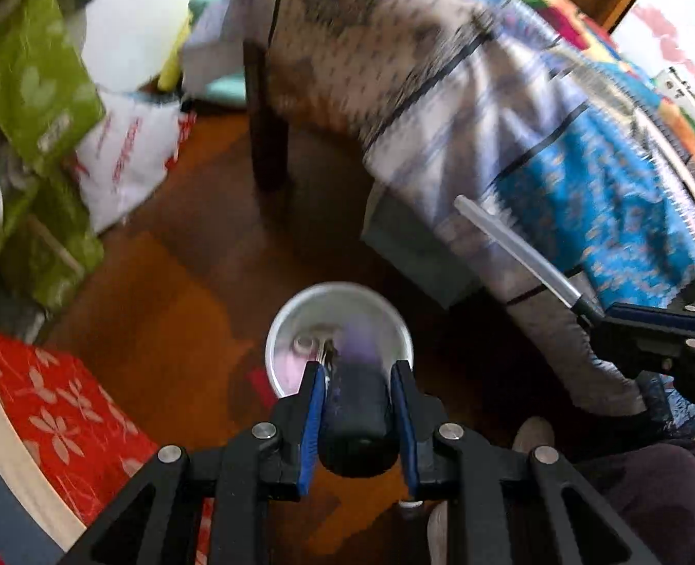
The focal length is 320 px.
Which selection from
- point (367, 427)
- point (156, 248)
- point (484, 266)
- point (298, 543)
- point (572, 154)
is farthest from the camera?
point (156, 248)

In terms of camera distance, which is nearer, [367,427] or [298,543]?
[367,427]

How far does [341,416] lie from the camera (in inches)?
3.72

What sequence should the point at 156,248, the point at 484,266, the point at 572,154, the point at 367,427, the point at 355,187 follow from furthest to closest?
1. the point at 355,187
2. the point at 156,248
3. the point at 484,266
4. the point at 572,154
5. the point at 367,427

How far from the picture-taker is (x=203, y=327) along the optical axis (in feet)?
1.813

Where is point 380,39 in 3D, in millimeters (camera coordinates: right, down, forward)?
(28, -221, 225)

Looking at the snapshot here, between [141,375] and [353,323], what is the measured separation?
423mm

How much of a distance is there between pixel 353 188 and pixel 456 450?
69.7 cm

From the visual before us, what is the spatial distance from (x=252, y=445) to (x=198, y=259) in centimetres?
60.1

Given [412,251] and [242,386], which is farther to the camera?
[412,251]

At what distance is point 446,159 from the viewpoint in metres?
0.263

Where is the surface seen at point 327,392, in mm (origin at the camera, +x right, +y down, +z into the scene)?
(-7, 39, 108)

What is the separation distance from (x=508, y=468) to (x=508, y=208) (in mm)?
268

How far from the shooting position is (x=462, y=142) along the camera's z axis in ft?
0.817

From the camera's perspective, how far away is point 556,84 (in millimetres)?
219

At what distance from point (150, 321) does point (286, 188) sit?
40.9cm

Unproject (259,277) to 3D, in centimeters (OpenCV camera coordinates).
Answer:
(-17.4, -1.0, 60.5)

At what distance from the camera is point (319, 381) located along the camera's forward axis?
108 mm

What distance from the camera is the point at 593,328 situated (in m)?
0.102

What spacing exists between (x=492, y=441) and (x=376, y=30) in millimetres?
715

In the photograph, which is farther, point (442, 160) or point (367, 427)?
point (442, 160)

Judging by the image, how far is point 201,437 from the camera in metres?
0.482

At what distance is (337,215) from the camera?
2.239 feet
